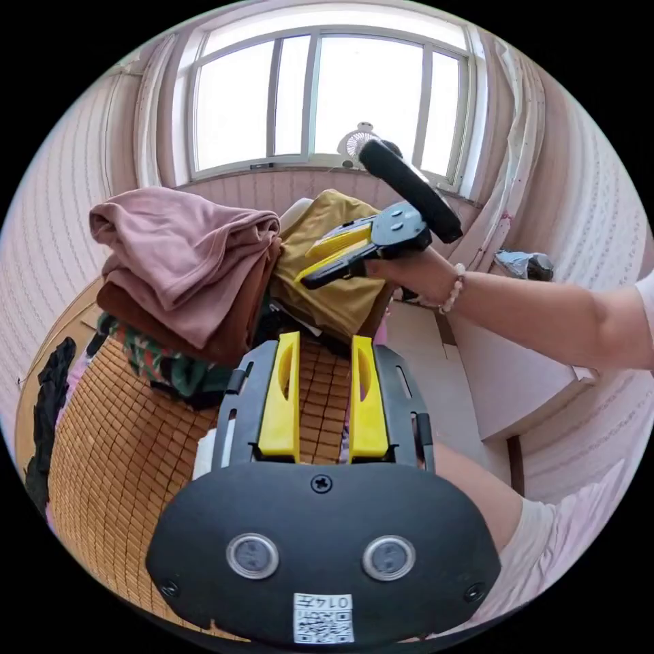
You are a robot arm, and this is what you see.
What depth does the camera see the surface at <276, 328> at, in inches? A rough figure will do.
22

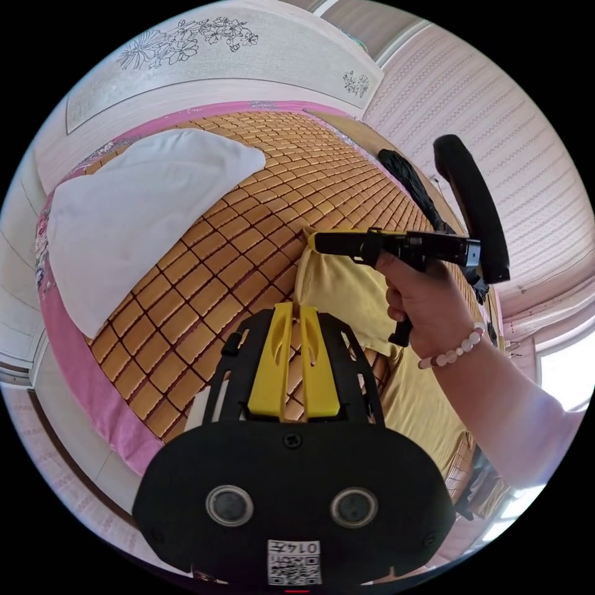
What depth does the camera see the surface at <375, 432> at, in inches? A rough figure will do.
2

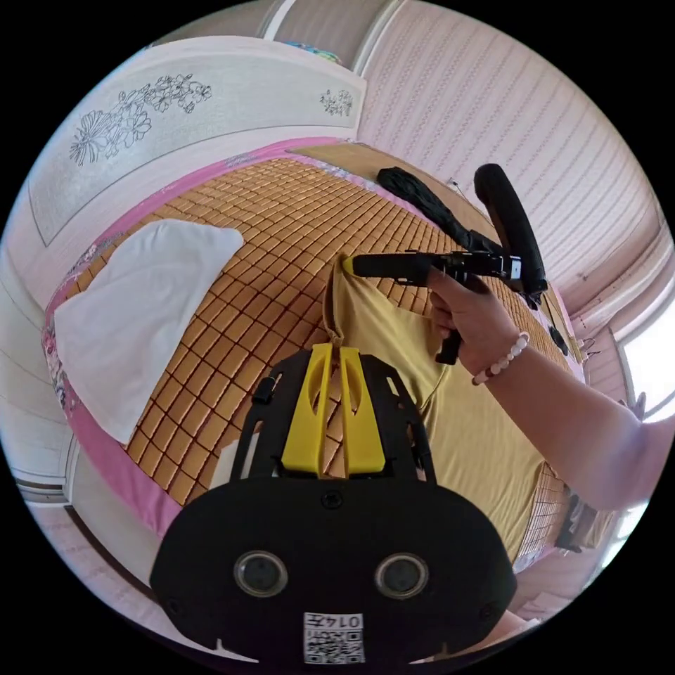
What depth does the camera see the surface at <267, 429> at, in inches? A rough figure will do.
3

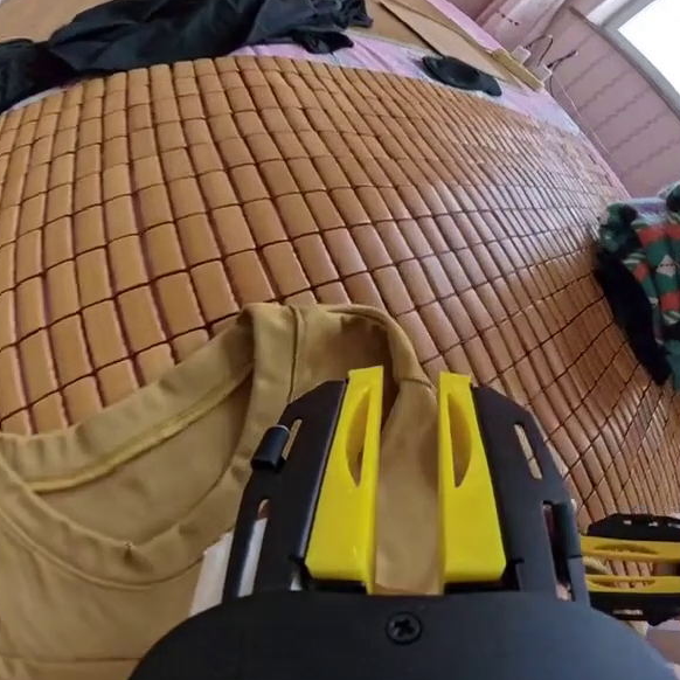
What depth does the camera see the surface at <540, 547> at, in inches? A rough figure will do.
2

